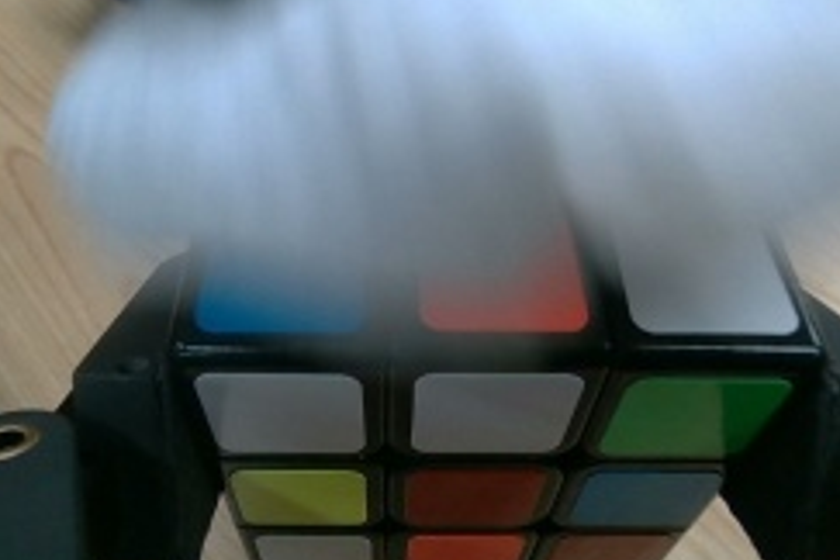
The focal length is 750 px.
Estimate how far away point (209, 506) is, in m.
0.081
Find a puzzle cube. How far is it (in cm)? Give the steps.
Location: (478, 440)
Opposite edges: (206, 409), (800, 391)
Apparent span = √((800 - 206)² + (409 - 391)²) = 594 px
Actual span ≈ 5.7 cm
Depth = focal length · actual span / apparent span = 750 · 5.7 / 594 = 7.2 cm
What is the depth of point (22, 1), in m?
0.247
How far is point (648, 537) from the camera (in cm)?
9.3
